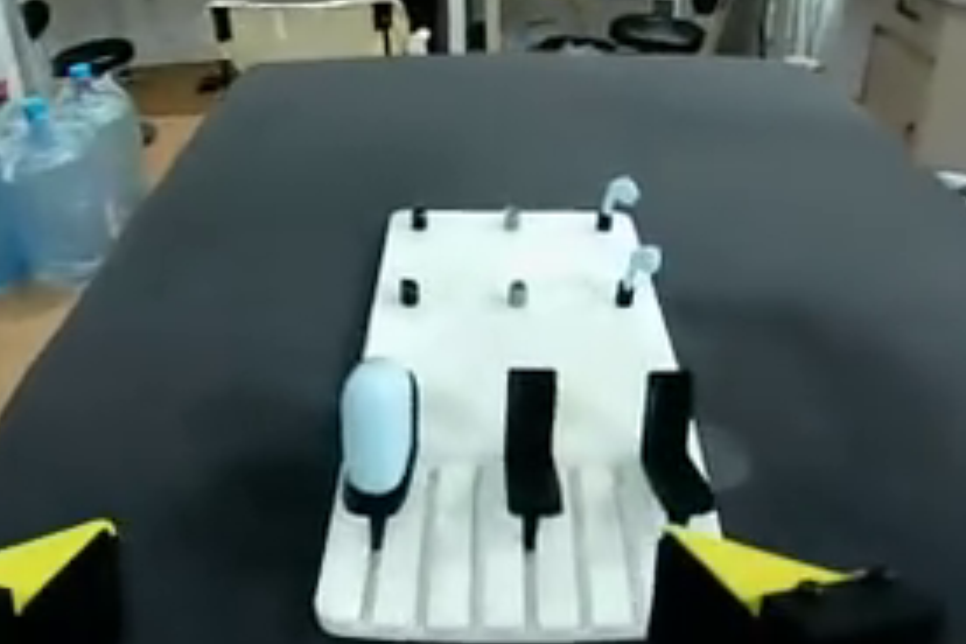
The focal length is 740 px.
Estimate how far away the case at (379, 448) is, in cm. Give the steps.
Physical size ≈ 6.0 cm
Edges: (379, 358), (379, 519)
Size in pixels = 519 − 358 = 161 px
Depth = focal length × physical size ÷ size in pixels = 740 × 6.0 ÷ 161 = 27.6 cm
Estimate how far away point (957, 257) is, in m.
0.414
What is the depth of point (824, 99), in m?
0.663
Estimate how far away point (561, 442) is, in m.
0.313
